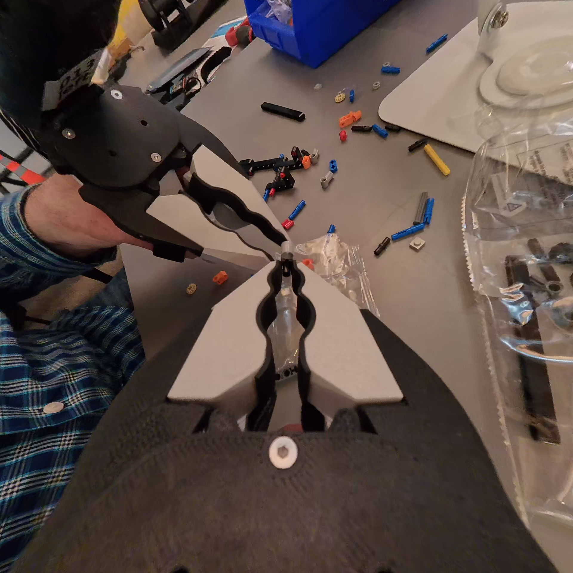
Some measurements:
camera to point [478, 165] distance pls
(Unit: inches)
7.1
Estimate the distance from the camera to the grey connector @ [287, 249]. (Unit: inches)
5.5
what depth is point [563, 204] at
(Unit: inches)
6.1
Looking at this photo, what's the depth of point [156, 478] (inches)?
1.8
